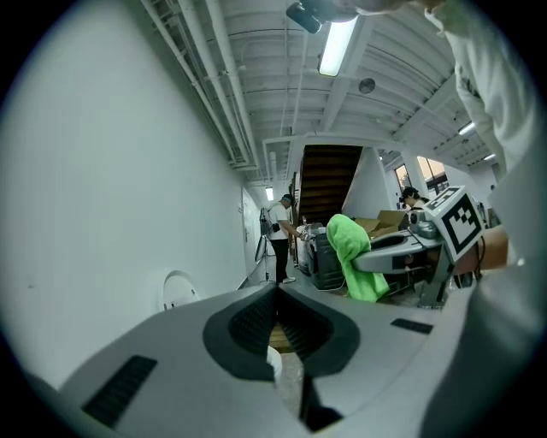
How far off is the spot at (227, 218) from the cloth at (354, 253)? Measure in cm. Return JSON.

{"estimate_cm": 192.2}

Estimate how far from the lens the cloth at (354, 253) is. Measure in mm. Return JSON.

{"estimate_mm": 164}

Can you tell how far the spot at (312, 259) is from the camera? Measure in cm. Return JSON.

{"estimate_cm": 185.3}

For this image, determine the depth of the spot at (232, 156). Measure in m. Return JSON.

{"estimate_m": 1.928}

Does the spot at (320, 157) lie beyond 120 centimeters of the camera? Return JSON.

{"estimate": true}

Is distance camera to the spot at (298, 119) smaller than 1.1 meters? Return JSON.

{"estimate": false}

